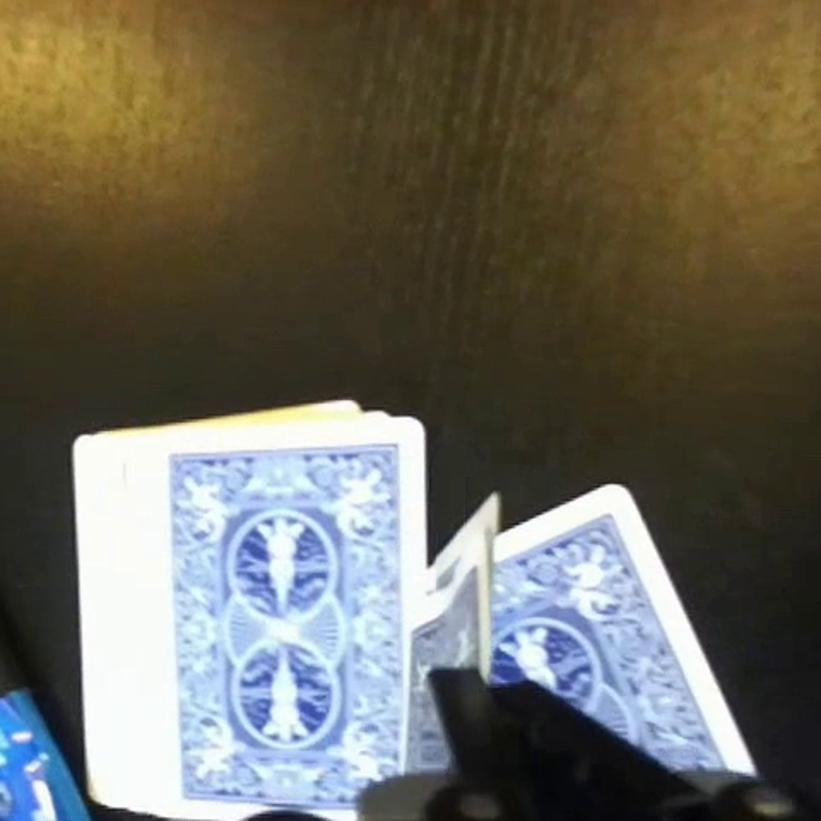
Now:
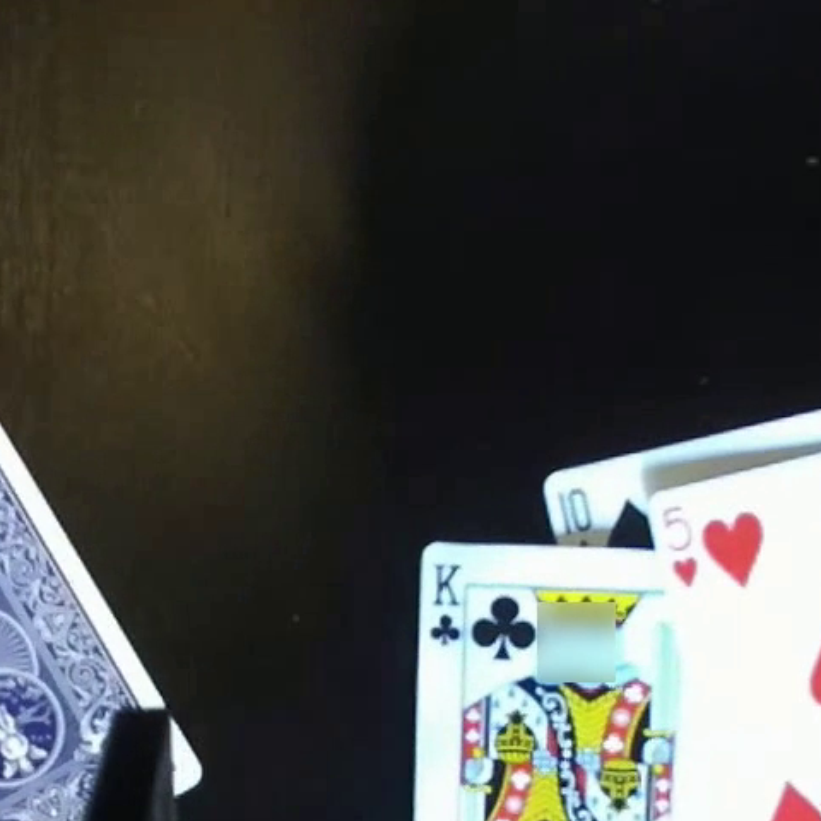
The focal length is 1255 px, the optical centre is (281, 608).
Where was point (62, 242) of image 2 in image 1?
[721, 305]
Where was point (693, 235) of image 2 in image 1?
out of view
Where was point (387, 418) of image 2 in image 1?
out of view
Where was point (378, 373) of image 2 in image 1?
out of view
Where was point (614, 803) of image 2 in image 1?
out of view
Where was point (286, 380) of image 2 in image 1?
out of view
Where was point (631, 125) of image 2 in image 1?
out of view
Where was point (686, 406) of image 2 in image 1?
out of view
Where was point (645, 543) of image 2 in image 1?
out of view
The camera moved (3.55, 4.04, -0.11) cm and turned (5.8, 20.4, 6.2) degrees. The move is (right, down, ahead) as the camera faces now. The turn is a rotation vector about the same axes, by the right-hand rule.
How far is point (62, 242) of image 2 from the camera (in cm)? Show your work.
Same point in image 1: (721, 305)
Lens distortion: small
With the camera's turn undone = (721, 305) rotated by (-5.8, -20.4, -6.2) degrees = (228, 431)
Parallax in y = 431 - 242 = 189 px
Pixels from centre = 431 - 608 = -177 px
Depth = (focal length · move down - pixels from centre · move ahead) / parallax = (1255 · 4.04 - (-177) · (-0.11)) / 189 = (5070.2 - 19.47) / 189 = 5050.73 / 189 = 26.7 cm
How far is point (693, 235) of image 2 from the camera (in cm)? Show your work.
Same point in image 1: out of view, so can't triangulate
Estimated depth ≈ 26.4 cm
